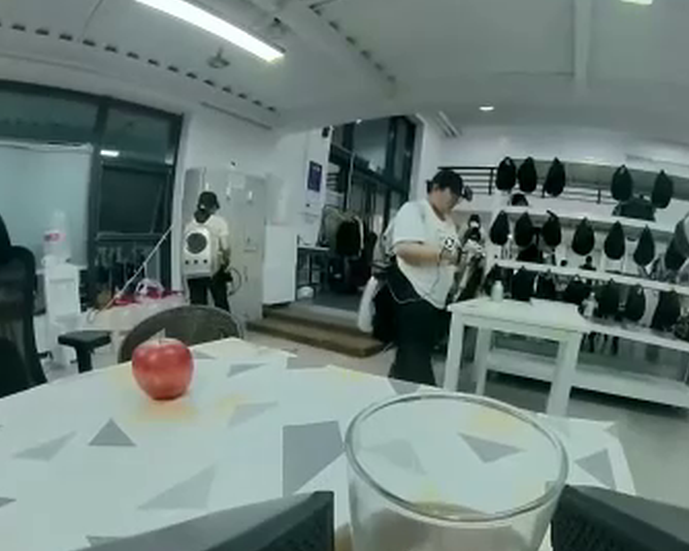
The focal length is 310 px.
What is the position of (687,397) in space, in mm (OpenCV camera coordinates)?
(2548, 823, 1294)

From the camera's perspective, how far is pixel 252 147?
4.370m

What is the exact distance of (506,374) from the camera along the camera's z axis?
245.5 centimetres

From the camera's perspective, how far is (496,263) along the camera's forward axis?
2.208m

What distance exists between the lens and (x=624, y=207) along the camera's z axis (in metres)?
1.767

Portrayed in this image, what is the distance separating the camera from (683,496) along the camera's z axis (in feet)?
2.113

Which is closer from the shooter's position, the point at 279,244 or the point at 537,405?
the point at 537,405

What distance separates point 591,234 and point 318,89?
11.107ft

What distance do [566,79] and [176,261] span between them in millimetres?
4523

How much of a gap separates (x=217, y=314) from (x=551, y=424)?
1.440 meters

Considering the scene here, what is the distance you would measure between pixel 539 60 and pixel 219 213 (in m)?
3.505

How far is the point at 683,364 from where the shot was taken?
168.3 cm

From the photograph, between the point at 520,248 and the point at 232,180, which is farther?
the point at 232,180

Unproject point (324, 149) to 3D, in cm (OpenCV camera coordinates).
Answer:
(-38.6, -214.0, 545.7)

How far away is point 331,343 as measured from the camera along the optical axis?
124.26 inches

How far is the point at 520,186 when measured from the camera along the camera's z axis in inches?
83.22

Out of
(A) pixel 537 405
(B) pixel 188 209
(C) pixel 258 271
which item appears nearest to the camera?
(A) pixel 537 405
